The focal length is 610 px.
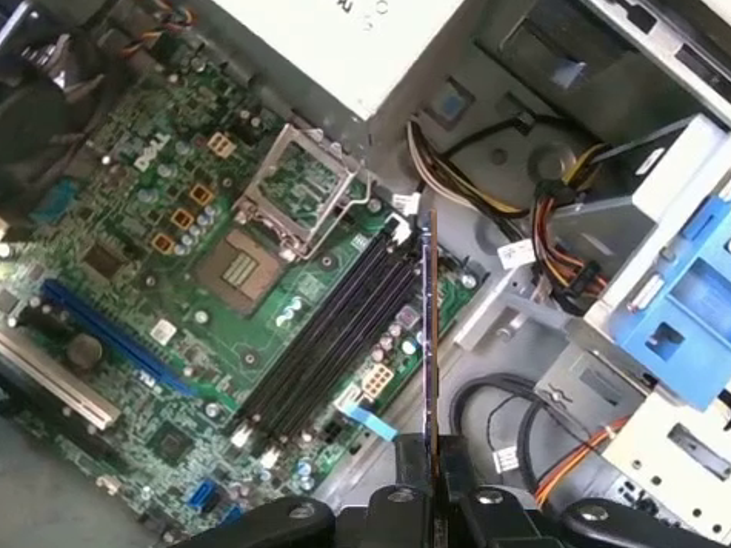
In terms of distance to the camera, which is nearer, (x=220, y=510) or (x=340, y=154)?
(x=340, y=154)

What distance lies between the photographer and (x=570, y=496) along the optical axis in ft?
1.256

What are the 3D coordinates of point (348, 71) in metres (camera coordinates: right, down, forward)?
(-0.006, -0.072, 0.219)

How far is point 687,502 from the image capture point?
220 millimetres

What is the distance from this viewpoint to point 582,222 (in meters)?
0.290

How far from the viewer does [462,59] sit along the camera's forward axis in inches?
14.53

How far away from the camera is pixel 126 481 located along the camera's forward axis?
0.377m

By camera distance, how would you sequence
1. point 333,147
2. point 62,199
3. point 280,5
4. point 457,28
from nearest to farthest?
point 280,5, point 457,28, point 333,147, point 62,199

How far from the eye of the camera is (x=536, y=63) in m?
0.219

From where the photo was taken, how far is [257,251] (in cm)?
36.5

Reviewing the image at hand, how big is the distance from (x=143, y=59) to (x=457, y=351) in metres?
0.248

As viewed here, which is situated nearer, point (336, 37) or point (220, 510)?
point (336, 37)

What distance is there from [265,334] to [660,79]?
0.822ft

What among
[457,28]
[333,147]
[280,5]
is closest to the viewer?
[280,5]

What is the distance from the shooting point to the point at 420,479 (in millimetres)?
134

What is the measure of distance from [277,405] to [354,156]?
15.4 centimetres

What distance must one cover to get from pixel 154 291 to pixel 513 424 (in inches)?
9.35

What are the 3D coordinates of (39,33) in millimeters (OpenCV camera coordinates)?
(-125, -92, 238)

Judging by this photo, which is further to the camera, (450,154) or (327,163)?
(450,154)

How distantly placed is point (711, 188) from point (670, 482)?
0.361ft

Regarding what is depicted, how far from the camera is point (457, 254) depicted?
37.3 centimetres

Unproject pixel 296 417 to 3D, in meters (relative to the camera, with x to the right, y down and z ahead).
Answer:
(-0.041, 0.086, 0.365)

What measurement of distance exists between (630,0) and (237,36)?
0.512ft
